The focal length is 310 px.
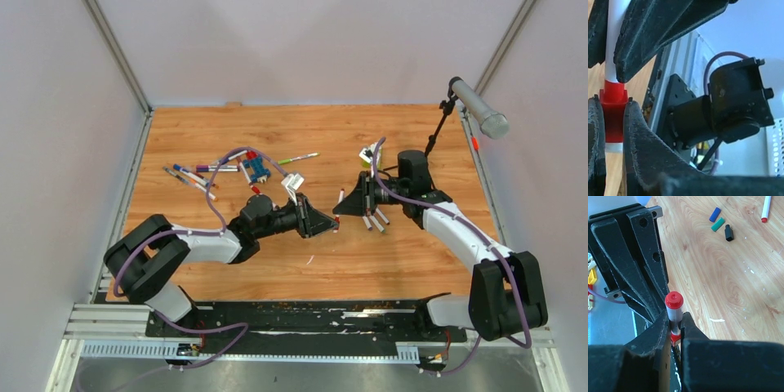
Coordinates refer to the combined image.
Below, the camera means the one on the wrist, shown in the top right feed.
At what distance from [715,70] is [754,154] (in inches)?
14.20

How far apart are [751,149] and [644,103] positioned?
0.359m

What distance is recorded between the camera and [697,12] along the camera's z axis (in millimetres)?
154

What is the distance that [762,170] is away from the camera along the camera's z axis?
74.2 centimetres

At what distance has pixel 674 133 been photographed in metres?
0.461

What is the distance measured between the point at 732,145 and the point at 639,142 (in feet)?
1.891

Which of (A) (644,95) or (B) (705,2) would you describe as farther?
(A) (644,95)

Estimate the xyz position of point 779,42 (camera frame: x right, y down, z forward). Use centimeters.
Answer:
(19.9, -12.4, 73.7)

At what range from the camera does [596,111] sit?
120 mm

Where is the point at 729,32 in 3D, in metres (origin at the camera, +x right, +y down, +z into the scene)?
(0.093, -0.147, 0.730)

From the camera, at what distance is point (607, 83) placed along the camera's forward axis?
0.419 feet

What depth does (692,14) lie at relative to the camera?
0.498ft

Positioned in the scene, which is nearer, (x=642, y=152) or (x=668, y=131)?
(x=642, y=152)

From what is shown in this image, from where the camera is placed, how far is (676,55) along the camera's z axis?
0.596 metres

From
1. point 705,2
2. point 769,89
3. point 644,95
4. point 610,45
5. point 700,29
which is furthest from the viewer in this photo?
point 700,29

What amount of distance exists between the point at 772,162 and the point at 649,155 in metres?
0.736

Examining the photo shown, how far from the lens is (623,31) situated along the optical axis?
113mm
